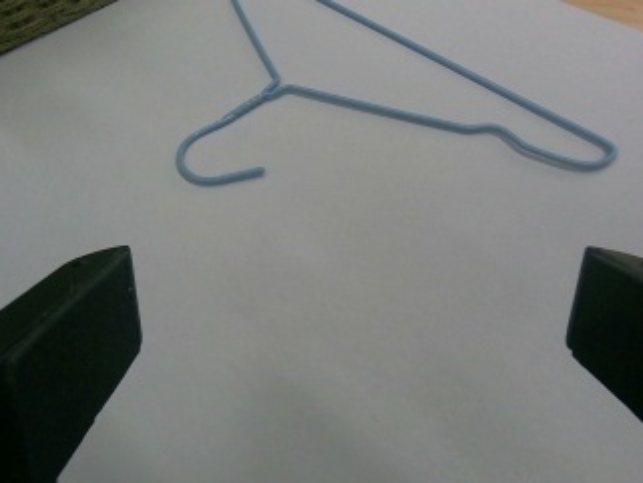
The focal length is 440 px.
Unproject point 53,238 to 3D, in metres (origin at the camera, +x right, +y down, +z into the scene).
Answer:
(-0.154, -0.002, 0.246)

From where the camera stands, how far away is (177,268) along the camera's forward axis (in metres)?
0.235

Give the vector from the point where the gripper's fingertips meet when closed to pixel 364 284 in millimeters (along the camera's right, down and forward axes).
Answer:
(16, 16, 116)

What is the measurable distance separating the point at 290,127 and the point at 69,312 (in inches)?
9.45

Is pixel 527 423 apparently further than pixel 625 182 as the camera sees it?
No

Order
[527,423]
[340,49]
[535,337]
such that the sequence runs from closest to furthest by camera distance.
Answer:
[527,423] → [535,337] → [340,49]

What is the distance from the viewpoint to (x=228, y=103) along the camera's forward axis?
0.995 ft

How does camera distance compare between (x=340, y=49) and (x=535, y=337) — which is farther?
(x=340, y=49)

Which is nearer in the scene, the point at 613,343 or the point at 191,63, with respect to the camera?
the point at 613,343

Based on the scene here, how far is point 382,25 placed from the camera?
350 mm

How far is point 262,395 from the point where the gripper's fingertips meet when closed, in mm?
112

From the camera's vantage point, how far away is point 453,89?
12.10 inches

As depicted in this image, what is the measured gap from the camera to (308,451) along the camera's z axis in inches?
7.33

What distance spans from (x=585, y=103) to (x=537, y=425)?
0.721 feet

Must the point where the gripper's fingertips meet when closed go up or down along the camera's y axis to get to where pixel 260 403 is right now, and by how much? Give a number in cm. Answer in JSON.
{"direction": "down", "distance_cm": 6.7}

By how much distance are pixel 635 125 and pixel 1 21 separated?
45.9 centimetres

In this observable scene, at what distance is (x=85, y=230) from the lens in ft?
0.815

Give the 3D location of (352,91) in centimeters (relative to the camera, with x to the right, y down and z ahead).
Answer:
(2.2, -10.6, 30.8)

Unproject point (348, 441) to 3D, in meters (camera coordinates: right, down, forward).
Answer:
(0.012, 0.086, 0.188)

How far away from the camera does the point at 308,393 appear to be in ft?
0.654

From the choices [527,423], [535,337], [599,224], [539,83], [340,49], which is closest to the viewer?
[527,423]

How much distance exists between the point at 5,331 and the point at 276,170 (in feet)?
0.720

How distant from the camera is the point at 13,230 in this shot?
24.9 cm

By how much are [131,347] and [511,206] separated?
0.227 metres

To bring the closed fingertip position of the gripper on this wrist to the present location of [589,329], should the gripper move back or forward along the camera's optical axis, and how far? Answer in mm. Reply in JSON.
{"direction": "back", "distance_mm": 24}

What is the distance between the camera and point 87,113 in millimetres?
300

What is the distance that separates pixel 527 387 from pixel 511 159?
0.139 metres
